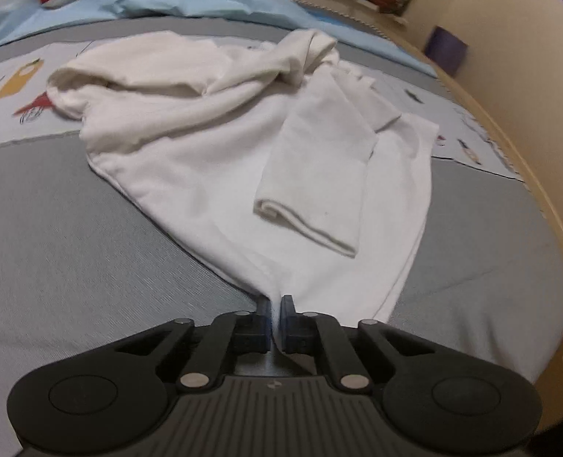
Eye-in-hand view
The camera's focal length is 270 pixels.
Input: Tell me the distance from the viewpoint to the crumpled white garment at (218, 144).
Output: roughly 22.2 cm
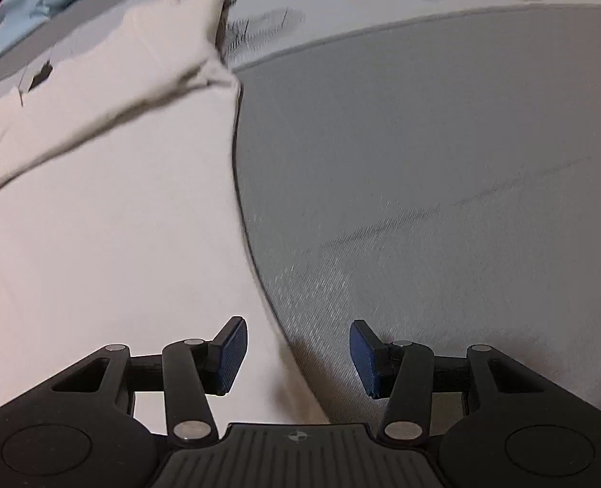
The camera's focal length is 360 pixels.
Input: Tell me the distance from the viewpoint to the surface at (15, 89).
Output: roughly 43.4 cm
